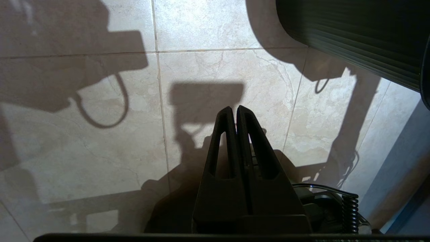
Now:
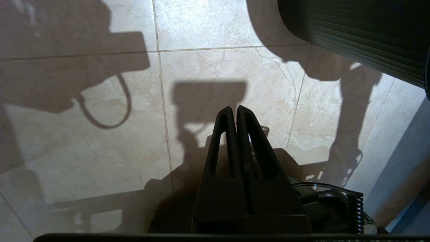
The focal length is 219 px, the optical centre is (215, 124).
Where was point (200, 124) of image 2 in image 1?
[197, 125]
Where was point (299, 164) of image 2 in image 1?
[295, 165]
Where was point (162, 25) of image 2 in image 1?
[161, 26]
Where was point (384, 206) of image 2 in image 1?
[379, 208]
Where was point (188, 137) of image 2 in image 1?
[186, 138]
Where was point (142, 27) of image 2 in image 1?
[141, 27]
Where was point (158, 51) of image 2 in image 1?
[157, 52]
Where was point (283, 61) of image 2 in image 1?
[281, 63]
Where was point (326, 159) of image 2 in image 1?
[323, 161]
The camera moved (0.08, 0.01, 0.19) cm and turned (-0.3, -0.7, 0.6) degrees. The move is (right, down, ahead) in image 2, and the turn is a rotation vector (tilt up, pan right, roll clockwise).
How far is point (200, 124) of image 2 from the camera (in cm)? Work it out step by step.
Same point in image 1: (197, 125)
Lens distortion: small
Corrected for the turn = (197, 125) rotated by (0.3, 0.7, -0.6) degrees = (200, 124)
Disparity in x = 200 - 200 = 0 px, too small to triangulate
Estimated depth ~ 44.7 cm
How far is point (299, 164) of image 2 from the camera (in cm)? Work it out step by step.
Same point in image 1: (295, 165)
Lens distortion: small
Corrected for the turn = (295, 165) rotated by (0.3, 0.7, -0.6) degrees = (298, 163)
Disparity in x = 298 - 299 = -1 px, too small to triangulate
Estimated depth ~ 61.8 cm
